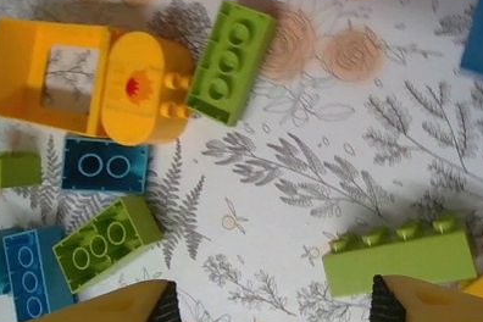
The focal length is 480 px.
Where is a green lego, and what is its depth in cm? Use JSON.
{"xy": [243, 32], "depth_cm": 26.2}
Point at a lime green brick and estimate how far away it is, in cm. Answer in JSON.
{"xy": [432, 251], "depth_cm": 19.9}
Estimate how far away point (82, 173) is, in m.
0.278
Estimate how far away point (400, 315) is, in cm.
7.5
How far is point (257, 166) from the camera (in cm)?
26.6
